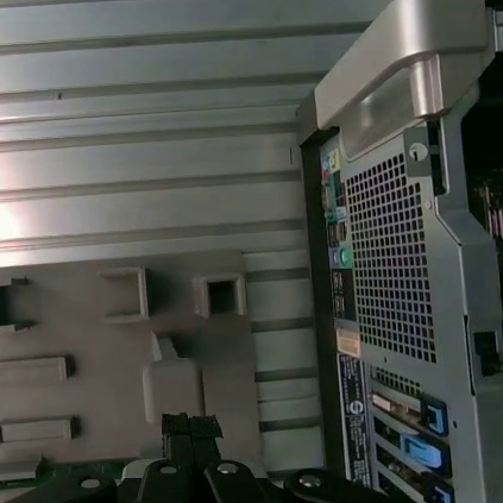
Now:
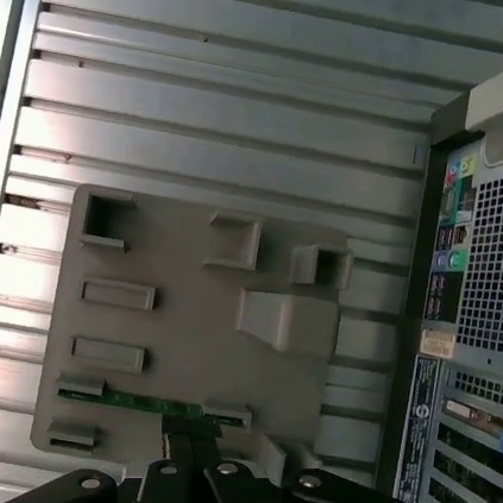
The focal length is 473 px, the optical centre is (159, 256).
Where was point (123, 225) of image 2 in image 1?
[22, 301]
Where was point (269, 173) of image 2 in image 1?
[152, 211]
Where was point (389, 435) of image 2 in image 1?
[330, 439]
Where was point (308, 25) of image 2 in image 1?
[154, 55]
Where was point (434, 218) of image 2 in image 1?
[320, 215]
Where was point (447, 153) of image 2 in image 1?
[319, 148]
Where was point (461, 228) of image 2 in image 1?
[343, 225]
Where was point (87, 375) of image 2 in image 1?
[22, 456]
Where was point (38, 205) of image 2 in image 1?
out of view
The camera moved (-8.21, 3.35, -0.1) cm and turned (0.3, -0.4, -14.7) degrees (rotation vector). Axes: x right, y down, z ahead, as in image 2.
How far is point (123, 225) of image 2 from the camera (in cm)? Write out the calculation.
Same point in image 1: (22, 301)
Lens distortion: small
Corrected for the turn = (22, 301) rotated by (-0.3, 0.4, 14.7) degrees = (18, 268)
Parallax in x = 18 - 123 = -105 px
Pixels from centre = 18 - 159 = -141 px
Depth = (focal length * move right - pixels from centre * move ahead) / parallax = (473 * (-8.21) - (-141) * (-0.1)) / (-105) = (-3883.33 - 14.1) / (-105) = -3897.43 / (-105) = 37.1 cm
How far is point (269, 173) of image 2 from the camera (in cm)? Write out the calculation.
Same point in image 1: (152, 211)
Lens distortion: small
Corrected for the turn = (152, 211) rotated by (-0.3, 0.4, 14.7) degrees = (167, 214)
Parallax in x = 167 - 269 = -102 px
Pixels from centre = 167 - 159 = 8 px
Depth = (focal length * move right - pixels from centre * move ahead) / parallax = (473 * (-8.21) - 8 * (-0.1)) / (-102) = (-3883.33 - (-0.8)) / (-102) = -3882.53 / (-102) = 38.1 cm
